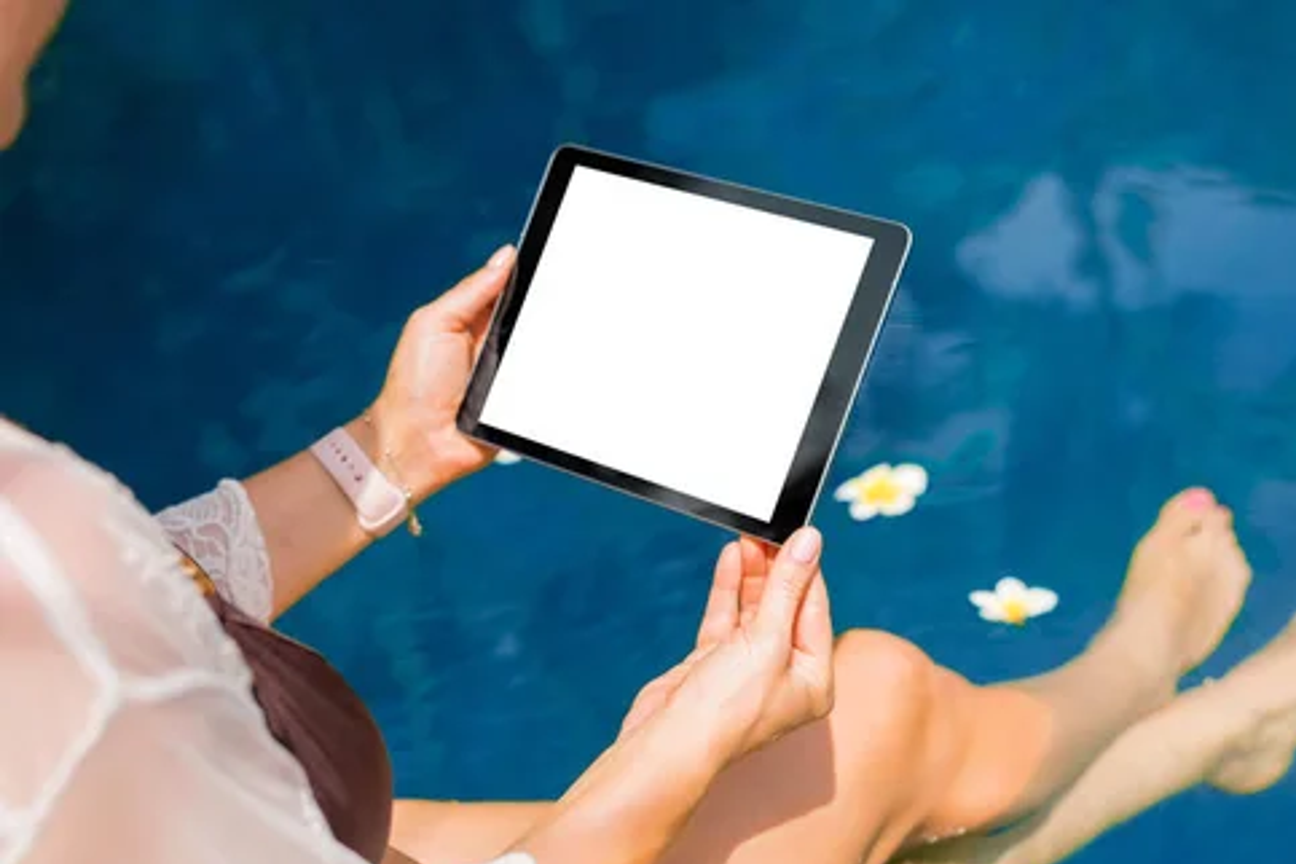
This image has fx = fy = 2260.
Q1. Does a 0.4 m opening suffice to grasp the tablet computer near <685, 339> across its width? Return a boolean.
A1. true

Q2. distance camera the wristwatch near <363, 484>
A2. 1.28 m

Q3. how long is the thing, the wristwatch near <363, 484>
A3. 0.08 m

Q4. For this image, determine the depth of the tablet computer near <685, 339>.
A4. 1.23 m

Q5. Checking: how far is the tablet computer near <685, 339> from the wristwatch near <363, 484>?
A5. 0.20 m

